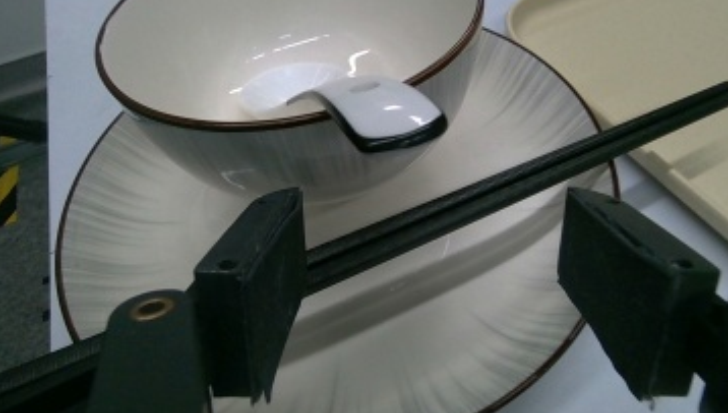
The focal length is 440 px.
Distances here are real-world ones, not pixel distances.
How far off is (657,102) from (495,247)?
0.110m

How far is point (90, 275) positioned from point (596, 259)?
14.5 cm

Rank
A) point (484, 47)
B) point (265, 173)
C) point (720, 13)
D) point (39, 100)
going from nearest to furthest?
1. point (265, 173)
2. point (484, 47)
3. point (720, 13)
4. point (39, 100)

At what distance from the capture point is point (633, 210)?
0.080m

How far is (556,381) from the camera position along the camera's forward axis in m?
0.130

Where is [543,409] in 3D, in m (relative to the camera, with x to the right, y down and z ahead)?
(0.052, 0.059, 0.126)

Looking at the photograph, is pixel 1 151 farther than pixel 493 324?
Yes

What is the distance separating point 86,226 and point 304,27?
0.109m

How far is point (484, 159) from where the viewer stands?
17.4cm

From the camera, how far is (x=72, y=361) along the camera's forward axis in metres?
0.065

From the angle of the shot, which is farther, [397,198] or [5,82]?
[5,82]

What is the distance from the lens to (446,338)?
0.135 m

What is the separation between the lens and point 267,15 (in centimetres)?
17.4

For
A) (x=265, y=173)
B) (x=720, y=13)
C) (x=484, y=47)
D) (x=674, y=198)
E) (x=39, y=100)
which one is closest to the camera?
(x=265, y=173)

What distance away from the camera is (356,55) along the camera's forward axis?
0.602 ft

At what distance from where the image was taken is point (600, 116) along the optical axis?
0.181 metres

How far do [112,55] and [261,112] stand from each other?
50mm

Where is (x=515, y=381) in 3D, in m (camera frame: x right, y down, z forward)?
(0.037, 0.043, 0.108)

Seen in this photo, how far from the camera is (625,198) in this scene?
16.4 centimetres

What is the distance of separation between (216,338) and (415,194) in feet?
0.365

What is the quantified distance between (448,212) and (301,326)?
6.4 centimetres

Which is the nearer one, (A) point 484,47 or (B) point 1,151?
(A) point 484,47

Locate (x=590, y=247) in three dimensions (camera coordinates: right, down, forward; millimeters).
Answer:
(43, 8, 81)
